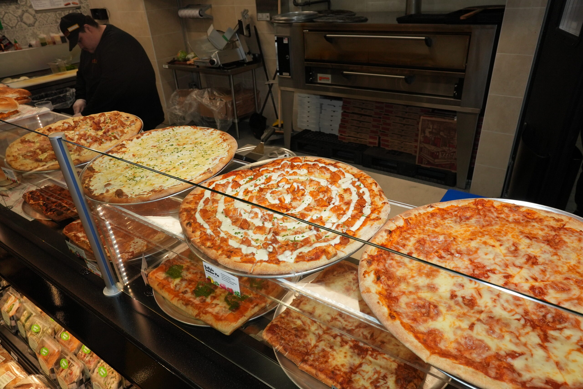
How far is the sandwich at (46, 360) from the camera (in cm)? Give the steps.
Opposite edges: (52, 337), (45, 373)
Physical span ≈ 12.8 cm
Span in the image = √((52 - 45)² + (373 - 337)²) = 37 px
Focal length ≈ 390 px
Distance from the camera = focal length × physical span / span in the image = 390 × 12.8 / 37 = 134.9 cm
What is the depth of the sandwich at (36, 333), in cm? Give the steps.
Opposite edges: (29, 346), (53, 326)
Physical span ≈ 11.2 cm
Span in the image = √((53 - 29)² + (346 - 326)²) = 31 px
Distance from the camera = focal length × physical span / span in the image = 390 × 11.2 / 31 = 140.9 cm
